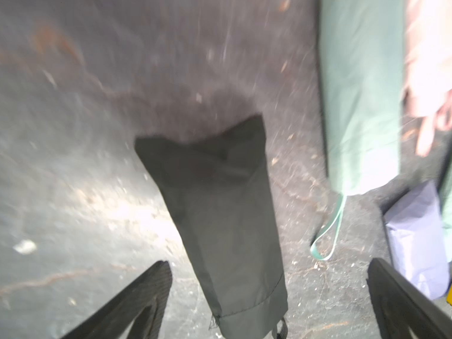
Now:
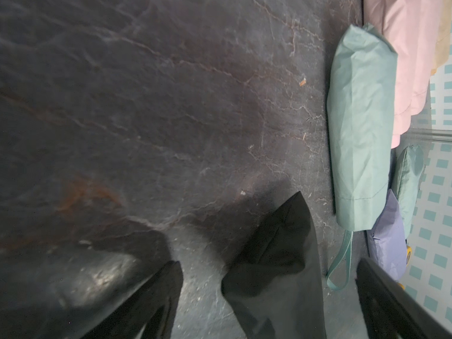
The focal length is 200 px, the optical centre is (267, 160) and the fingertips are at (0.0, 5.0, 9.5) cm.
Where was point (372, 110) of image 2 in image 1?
[362, 35]
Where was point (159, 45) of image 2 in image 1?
out of view
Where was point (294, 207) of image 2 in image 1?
[246, 123]
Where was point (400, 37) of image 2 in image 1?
out of view
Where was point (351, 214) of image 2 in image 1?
[339, 170]
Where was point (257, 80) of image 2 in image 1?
out of view
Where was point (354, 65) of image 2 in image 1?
out of view
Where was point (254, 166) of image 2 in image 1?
[213, 76]
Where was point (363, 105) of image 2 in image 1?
[350, 28]
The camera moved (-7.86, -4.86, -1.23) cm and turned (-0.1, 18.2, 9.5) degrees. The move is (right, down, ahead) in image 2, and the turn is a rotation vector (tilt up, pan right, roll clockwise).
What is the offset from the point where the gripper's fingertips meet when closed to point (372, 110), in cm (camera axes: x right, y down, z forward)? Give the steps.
In image 1: (362, 35)
Lens distortion: small
Without the rotation = (362, 35) rotated by (0.1, -18.2, -9.5) degrees = (273, 36)
Disparity in x = 273 - 372 = -99 px
Pixels from centre = 273 - 267 = 6 px
Depth = (focal length · move right - pixels from centre · move ahead) / disparity = (200 · (-7.86) - 6 · (-1.23)) / (-99) = (-1572 - (-7.38)) / (-99) = -1564.62 / (-99) = 15.8 cm
Right of the camera ≈ 8.3 cm
Down from the camera ≈ -3.7 cm
Offset = (right, down, depth) - fingertips = (8.3, -3.7, 15.8) - (0.0, 5.0, 9.5) = (8.3, -8.7, 6.3) cm
Would closing now pinch that exact spot? no
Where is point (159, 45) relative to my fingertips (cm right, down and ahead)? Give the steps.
In image 1: out of view, so can't triangulate
Estimated depth ≈ 8.3 cm
Right of the camera ≈ -4.5 cm
Down from the camera ≈ -4.5 cm
Offset = (right, down, depth) - fingertips = (-4.5, -4.5, 8.3) - (0.0, 5.0, 9.5) = (-4.5, -9.5, -1.2) cm
Would closing now pinch that exact spot? no
